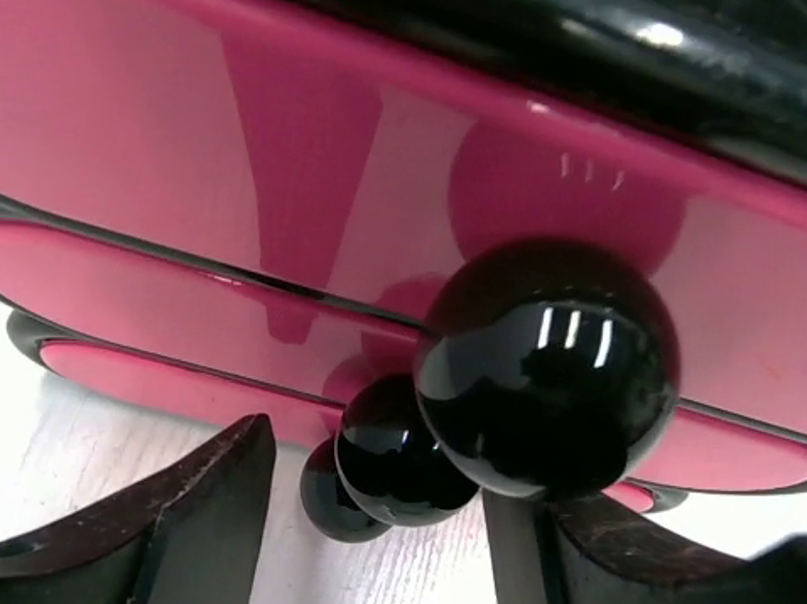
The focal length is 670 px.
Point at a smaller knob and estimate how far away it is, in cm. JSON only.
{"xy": [397, 471], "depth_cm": 12.2}
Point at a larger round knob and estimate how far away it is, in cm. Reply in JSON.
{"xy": [547, 368], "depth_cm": 6.8}
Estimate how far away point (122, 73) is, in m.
0.067
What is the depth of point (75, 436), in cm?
20.2
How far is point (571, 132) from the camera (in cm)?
6.1
